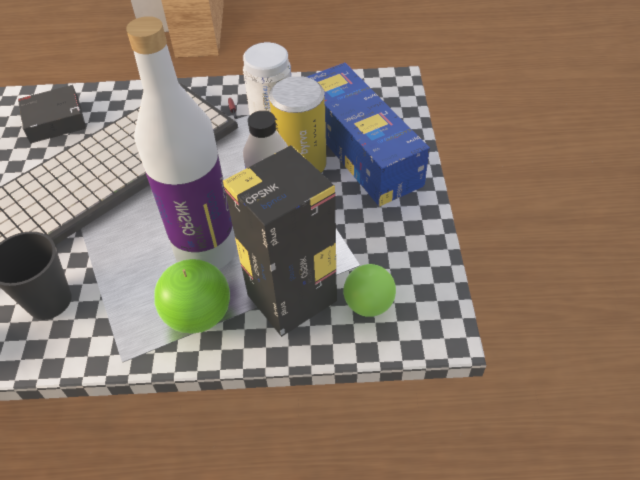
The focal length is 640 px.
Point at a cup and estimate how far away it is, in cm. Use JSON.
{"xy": [25, 264], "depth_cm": 70.6}
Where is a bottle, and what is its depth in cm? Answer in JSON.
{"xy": [179, 154], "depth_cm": 59.7}
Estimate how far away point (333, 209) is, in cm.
58.9
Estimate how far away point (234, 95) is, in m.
0.95
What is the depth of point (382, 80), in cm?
96.0
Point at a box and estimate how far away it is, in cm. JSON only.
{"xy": [371, 137], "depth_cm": 78.1}
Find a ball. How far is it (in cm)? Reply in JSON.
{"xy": [369, 290], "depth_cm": 66.0}
